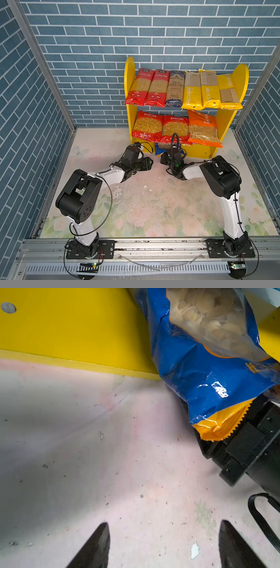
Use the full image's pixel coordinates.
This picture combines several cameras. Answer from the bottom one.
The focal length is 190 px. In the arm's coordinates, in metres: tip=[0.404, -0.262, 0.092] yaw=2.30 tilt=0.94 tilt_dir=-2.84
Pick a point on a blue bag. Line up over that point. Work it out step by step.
Blue bag: pixel (195, 366)
Going straight down, the gripper lands at: (113, 517)
Gap right in the picture ≈ 0.026 m
Gap up in the picture ≈ 0.097 m
Picture right, in the arm's axes = (cos(yaw), sin(yaw)) = (cos(2.30), sin(2.30)) = (-0.666, 0.746)
Picture up, in the arm's axes = (-sin(yaw), cos(yaw)) = (-0.746, -0.666)
Move = gap right × picture right + gap up × picture up = 0.026 × (-0.666, 0.746) + 0.097 × (-0.746, -0.666) = (-0.090, -0.045) m
Goal = tip + move = (0.404, -0.262) + (-0.090, -0.045) = (0.314, -0.307) m
Length of the move = √((-0.090)² + (-0.045)²) = 0.101 m
Lined up before the move (within 0.02 m)? 0.101 ≥ 0.02, so no
